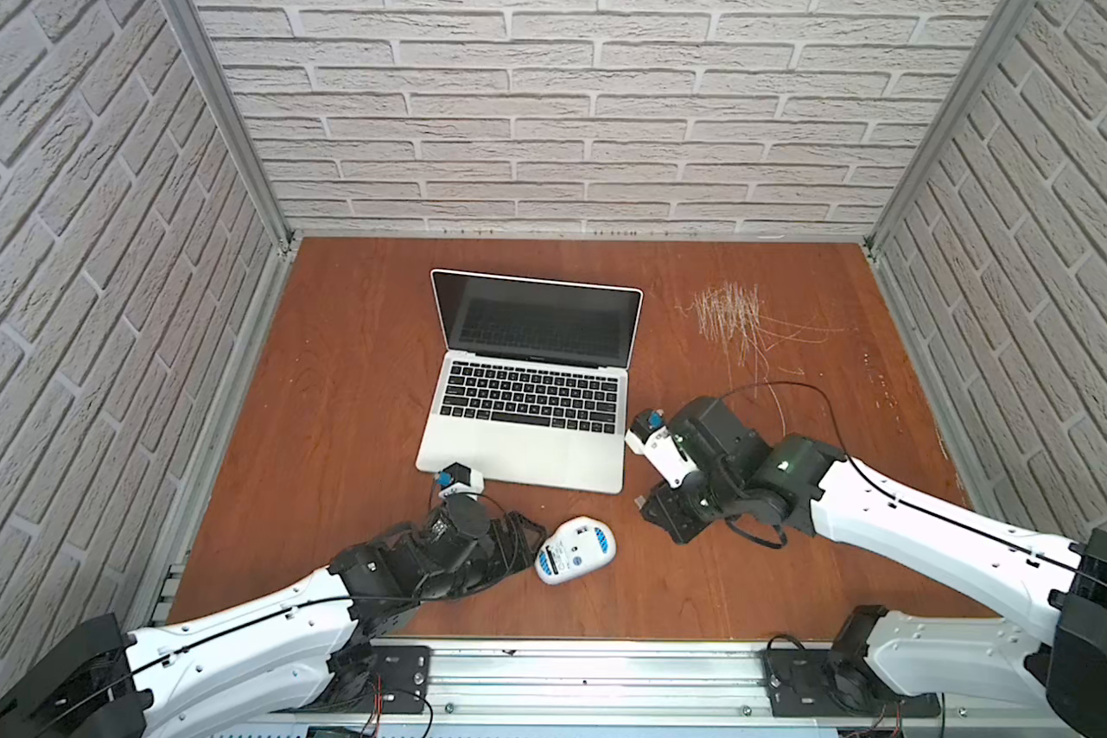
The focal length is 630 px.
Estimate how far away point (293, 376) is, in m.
1.03
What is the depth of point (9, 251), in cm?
63.0
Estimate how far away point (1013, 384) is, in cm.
91.0
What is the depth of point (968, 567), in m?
0.47
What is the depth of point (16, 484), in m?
0.65
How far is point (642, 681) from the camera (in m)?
0.77
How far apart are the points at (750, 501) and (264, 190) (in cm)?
99.5
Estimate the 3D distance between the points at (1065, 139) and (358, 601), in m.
1.01
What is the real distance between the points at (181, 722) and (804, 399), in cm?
89.1
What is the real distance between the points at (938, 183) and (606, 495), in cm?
79.3
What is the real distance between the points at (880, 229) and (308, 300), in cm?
110.0
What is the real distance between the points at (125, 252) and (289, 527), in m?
0.43
